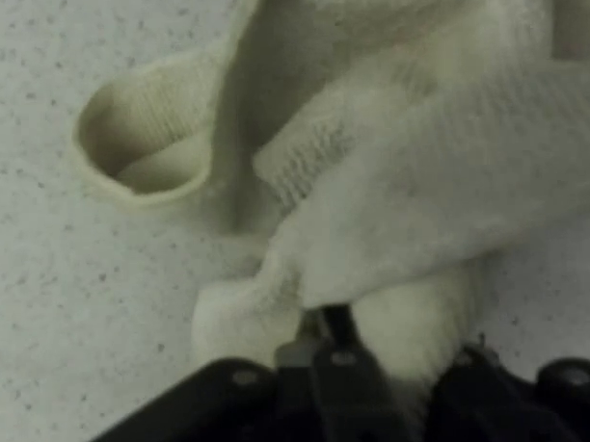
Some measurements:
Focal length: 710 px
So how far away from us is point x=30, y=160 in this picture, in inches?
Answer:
7.9in
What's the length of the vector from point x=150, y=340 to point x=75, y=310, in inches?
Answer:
1.1in
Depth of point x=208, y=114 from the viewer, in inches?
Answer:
6.6in
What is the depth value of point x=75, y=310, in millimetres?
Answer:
227mm
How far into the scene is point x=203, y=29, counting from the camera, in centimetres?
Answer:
18.7cm
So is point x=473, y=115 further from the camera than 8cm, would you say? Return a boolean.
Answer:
true
